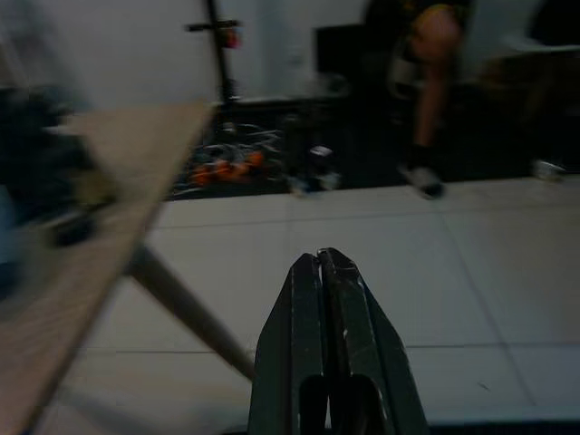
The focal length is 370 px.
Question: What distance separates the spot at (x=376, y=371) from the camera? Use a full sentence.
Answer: The camera depth at the spot at (x=376, y=371) is 65 mm.

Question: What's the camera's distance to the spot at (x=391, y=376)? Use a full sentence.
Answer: Relative to the camera, the spot at (x=391, y=376) sits at a depth of 65 mm.

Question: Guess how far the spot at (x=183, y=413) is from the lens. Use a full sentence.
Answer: The spot at (x=183, y=413) appears at a camera distance of 878 mm.

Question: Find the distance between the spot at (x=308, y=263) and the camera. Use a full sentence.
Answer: The spot at (x=308, y=263) appears at a camera distance of 93 mm.

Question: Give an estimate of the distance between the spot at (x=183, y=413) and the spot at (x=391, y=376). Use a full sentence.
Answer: The direct distance between the spot at (x=183, y=413) and the spot at (x=391, y=376) works out to 961 mm.

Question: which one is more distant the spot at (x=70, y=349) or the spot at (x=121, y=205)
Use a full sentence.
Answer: As for the spot at (x=70, y=349) and the spot at (x=121, y=205), the farther away is the spot at (x=121, y=205).

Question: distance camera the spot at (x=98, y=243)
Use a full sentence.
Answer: The spot at (x=98, y=243) is at a depth of 271 mm.

